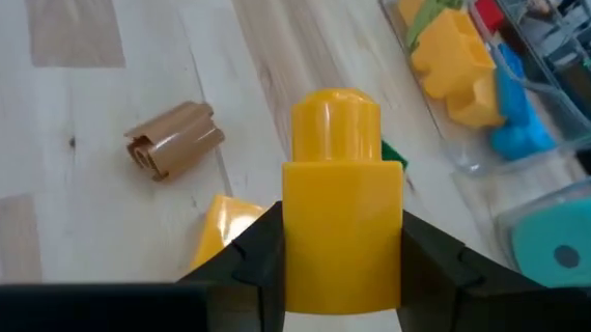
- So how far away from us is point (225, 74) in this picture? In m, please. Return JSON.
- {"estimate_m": 0.242}
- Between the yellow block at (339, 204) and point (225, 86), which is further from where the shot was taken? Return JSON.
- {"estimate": "point (225, 86)"}
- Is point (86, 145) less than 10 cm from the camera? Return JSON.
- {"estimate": false}
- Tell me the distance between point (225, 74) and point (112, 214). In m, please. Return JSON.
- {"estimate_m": 0.121}
